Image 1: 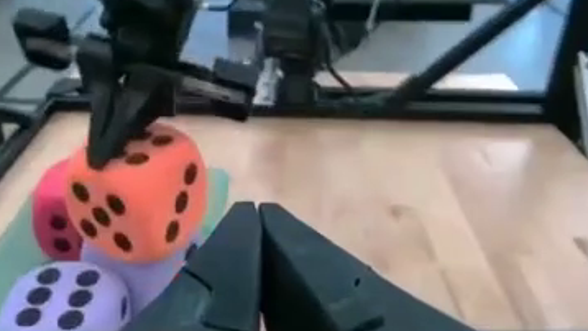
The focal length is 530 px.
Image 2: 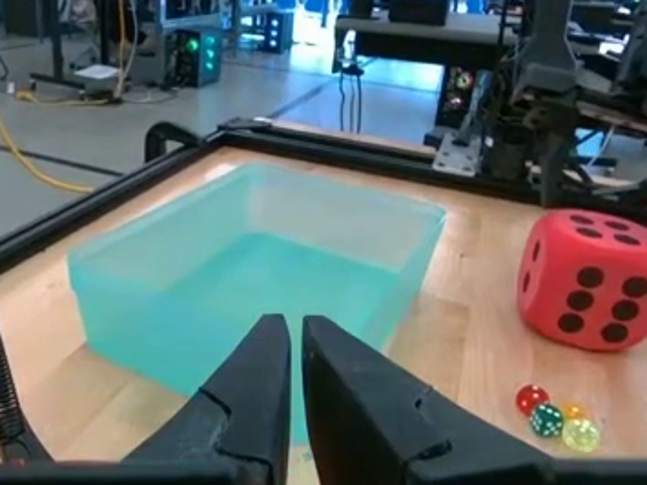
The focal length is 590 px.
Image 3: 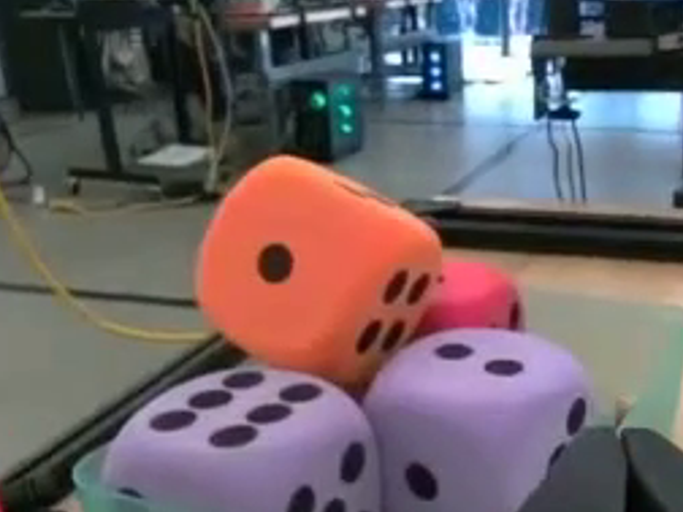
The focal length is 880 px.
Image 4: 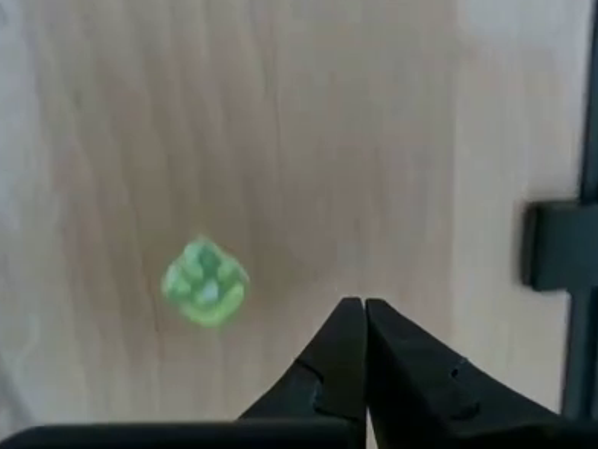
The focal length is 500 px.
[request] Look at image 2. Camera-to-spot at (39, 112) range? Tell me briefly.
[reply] 374.8 centimetres from the camera.
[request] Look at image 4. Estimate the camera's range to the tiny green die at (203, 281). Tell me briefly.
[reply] 11.3 centimetres or so.
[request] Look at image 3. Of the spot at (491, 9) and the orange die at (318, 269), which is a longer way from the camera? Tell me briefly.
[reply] It's the spot at (491, 9).
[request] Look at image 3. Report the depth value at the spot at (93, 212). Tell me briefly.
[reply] 447.4 centimetres, roughly.
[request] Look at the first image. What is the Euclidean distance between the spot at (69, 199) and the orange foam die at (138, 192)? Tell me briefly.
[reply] About 6.3 centimetres, straight-line.
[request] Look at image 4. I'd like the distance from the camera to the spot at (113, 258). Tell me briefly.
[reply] About 10.6 centimetres.
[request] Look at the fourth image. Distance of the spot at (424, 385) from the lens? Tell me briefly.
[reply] 6.7 centimetres.
